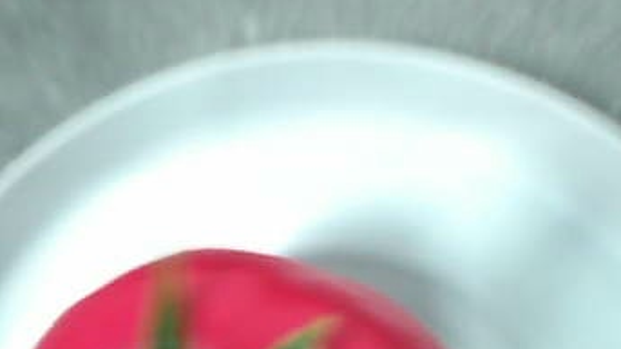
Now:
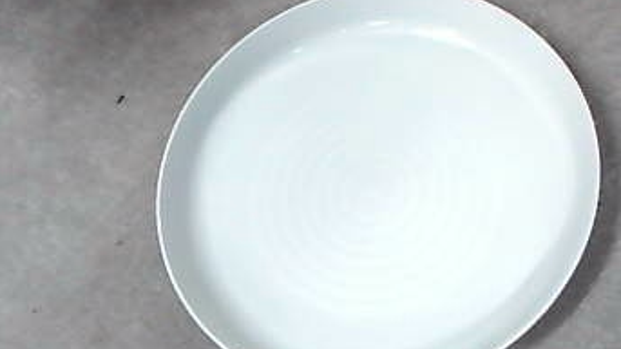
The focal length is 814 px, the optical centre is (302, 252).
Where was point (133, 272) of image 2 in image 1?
out of view
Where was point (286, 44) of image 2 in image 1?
[187, 125]
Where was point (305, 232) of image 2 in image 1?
out of view
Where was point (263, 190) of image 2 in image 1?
out of view
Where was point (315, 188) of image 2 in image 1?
out of view
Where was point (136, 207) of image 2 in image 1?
out of view
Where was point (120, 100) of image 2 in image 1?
out of view
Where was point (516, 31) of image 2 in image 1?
out of view
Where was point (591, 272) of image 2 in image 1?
out of view
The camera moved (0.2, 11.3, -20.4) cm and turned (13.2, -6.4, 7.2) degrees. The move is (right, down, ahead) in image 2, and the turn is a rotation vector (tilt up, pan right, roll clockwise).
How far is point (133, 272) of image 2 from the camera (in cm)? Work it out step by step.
Same point in image 1: out of view, so can't triangulate
Estimated depth: about 37.5 cm
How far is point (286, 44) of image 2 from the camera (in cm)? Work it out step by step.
Same point in image 1: (187, 125)
Lens distortion: small
Corrected for the turn = (187, 125) rotated by (-13.2, 6.4, -7.2) degrees = (276, 323)
Disparity in y = 323 - 44 = 279 px
Pixels from centre = 323 - 252 = 71 px
Depth = (focal length * move down - pixels from centre * move ahead) / disparity = (814 * 11.3 - 71 * (-20.4)) / 279 = (9198.2 - (-1448.4)) / 279 = 10646.6 / 279 = 38.2 cm
